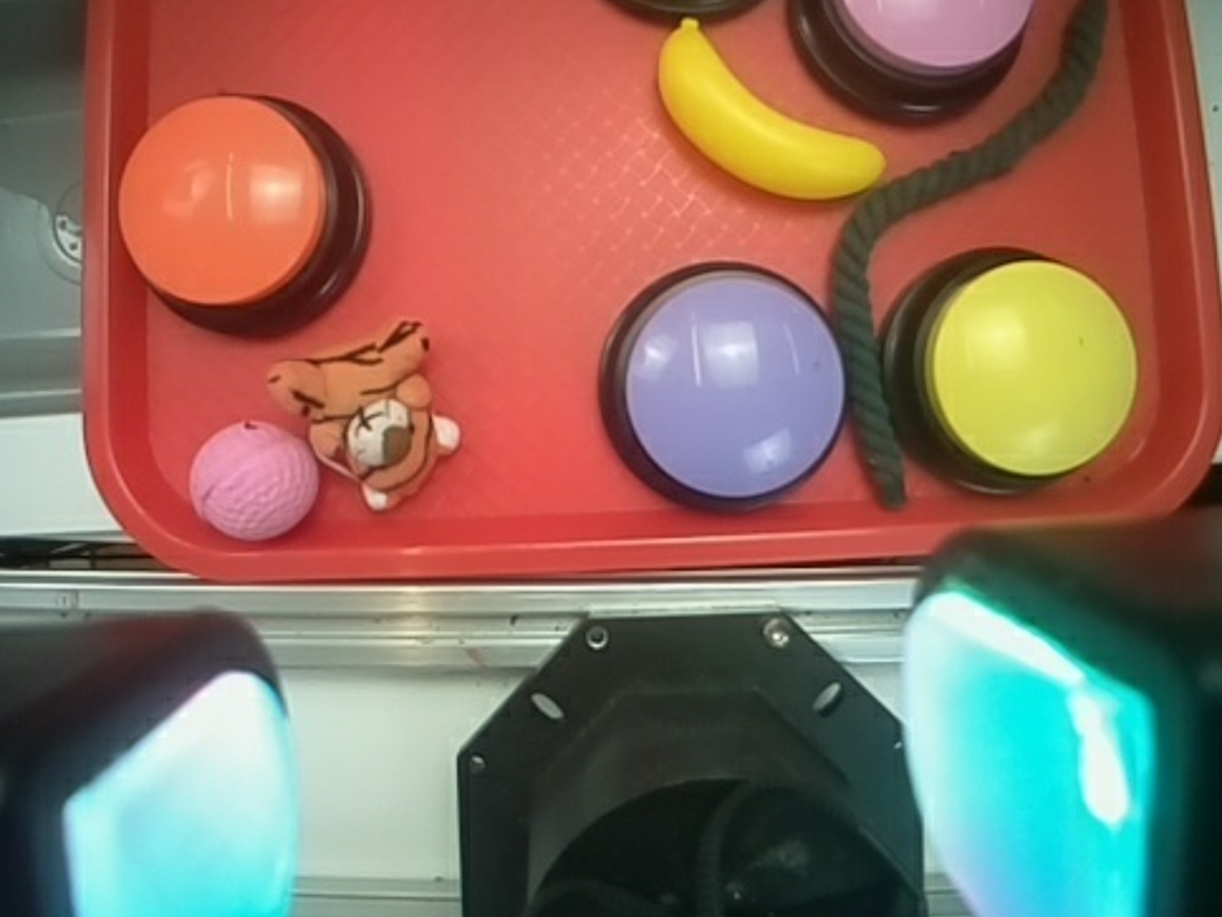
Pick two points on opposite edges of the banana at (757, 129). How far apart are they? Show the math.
Actual span ~ 8.2 cm
Edges: (660, 62), (853, 195)
Span in the image = sqrt((853 - 660)**2 + (195 - 62)**2) = 234 px
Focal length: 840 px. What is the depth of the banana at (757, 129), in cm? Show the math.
Depth = focal length * actual span / span in the image = 840 * 8.2 / 234 = 29.4 cm
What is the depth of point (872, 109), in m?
0.295
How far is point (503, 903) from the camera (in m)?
0.258
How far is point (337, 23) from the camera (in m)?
0.305
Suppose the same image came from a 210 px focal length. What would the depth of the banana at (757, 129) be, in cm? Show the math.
Depth = focal length * actual span / span in the image = 210 * 8.2 / 234 = 7.4 cm
